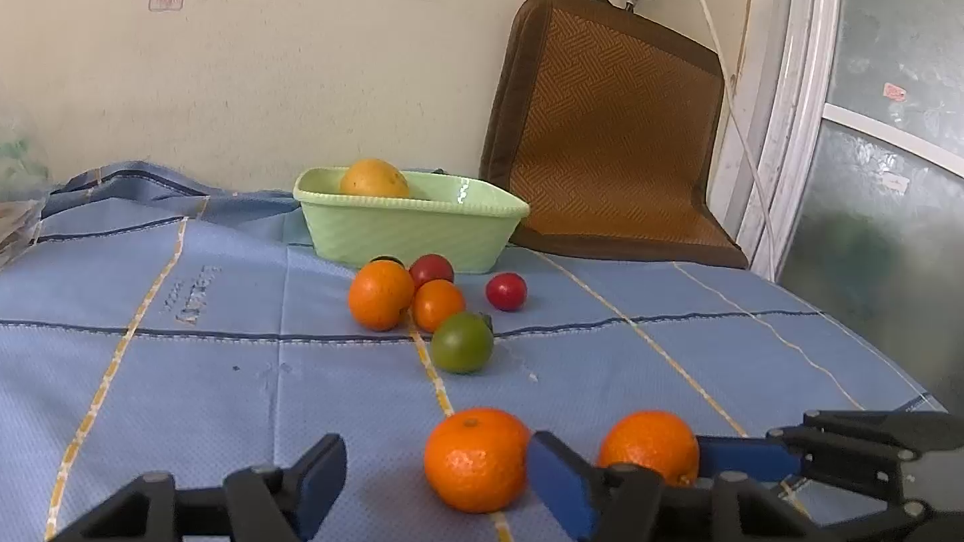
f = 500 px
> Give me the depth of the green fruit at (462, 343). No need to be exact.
I'd say 24 cm.
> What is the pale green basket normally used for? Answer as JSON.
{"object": "pale green basket", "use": "holding or storing small items"}
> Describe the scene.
Several orange, red and green fruits lie on a blue cloth with yellow and dark lines. Behind them are a pale green basket with a yellow-orange fruit in it and a brown woven panel near a plain wall. Dark gripper jaws with blue pads reach in from the bottom of the view.
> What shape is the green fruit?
Round, like a ball
